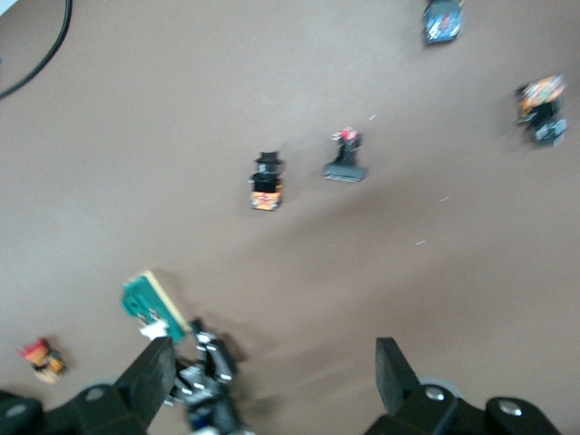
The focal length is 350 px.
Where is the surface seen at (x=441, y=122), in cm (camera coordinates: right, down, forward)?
(18.8, -12.1, 43.9)

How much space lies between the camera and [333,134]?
0.459 meters

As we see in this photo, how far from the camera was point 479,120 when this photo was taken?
432 millimetres

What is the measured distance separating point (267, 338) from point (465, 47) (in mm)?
491

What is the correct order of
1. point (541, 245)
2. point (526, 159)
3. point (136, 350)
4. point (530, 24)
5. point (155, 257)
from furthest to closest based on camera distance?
point (136, 350) → point (155, 257) → point (541, 245) → point (526, 159) → point (530, 24)

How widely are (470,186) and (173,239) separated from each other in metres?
0.429

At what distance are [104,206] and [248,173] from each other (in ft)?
0.772

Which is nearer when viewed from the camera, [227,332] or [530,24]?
[530,24]

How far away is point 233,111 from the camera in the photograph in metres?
0.469

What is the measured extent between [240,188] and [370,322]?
0.279 metres

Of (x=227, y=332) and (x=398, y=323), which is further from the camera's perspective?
(x=227, y=332)

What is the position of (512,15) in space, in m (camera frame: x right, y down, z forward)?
(0.251, -0.232, 0.396)

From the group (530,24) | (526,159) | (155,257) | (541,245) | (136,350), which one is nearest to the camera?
(530,24)

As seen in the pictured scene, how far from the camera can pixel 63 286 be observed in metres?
0.589

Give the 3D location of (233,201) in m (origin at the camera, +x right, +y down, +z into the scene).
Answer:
(-0.085, -0.025, 0.505)

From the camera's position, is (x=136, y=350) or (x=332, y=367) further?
(x=136, y=350)

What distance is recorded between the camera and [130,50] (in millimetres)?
464

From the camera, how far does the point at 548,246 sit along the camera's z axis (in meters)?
0.465

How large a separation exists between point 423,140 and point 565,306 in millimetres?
311

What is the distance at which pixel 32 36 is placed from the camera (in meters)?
0.476

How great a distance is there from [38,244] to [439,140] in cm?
63.4

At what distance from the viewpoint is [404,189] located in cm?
46.9

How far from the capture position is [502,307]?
1.635 ft
